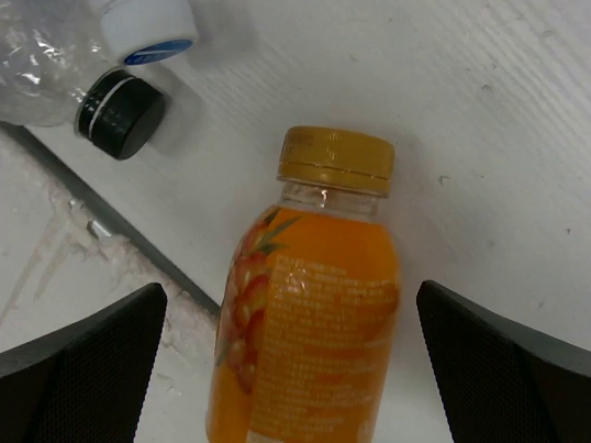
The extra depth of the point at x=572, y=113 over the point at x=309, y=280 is 2.1 cm.
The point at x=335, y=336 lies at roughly 13.0 cm from the camera.
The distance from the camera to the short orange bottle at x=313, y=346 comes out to 12.9 cm.
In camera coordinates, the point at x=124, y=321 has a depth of 11.3 cm.
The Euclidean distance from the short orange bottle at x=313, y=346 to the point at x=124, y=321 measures 5.4 cm.
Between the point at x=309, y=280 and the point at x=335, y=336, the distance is 1.9 cm.
